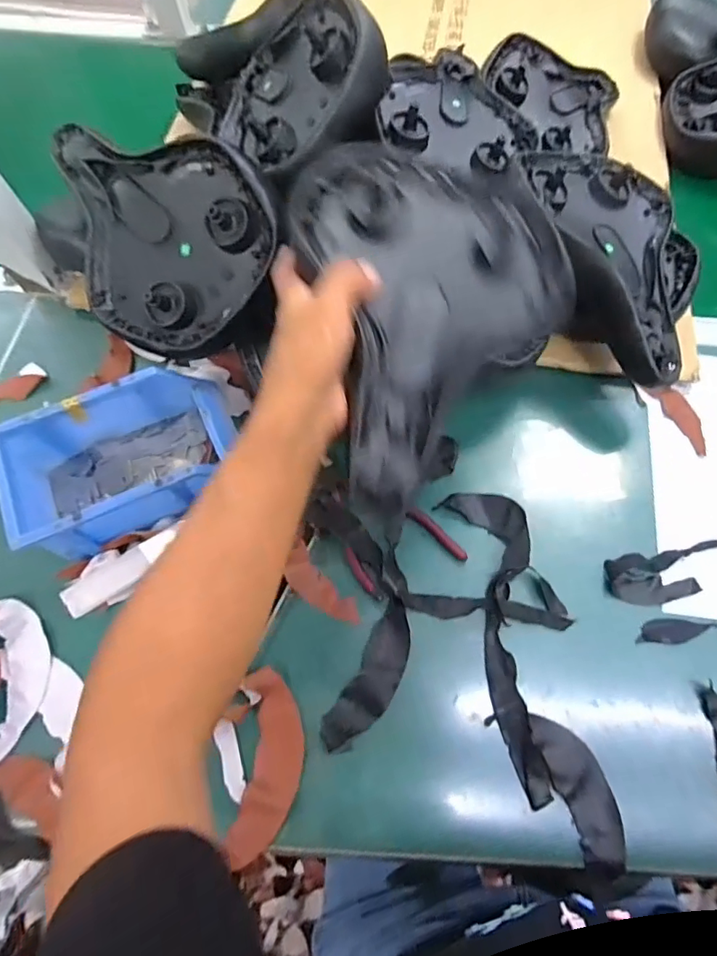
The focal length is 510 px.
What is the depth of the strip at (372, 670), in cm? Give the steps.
Endpoints: (406, 612), (327, 752)
True span ≈ 13.0 cm
Apparent span = sqrt((406 - 327)^2 + (752 - 612)^2) = 161 px
Depth = focal length * true span / apparent span = 510 * 13.0 / 161 = 41.2 cm
